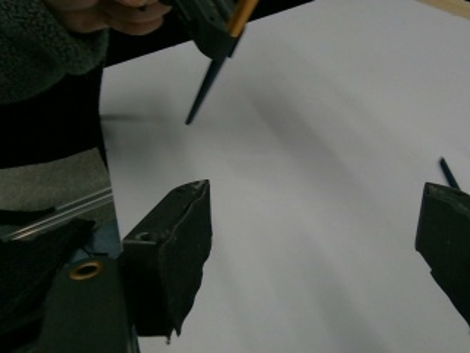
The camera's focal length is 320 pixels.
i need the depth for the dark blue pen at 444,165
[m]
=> 0.269m.
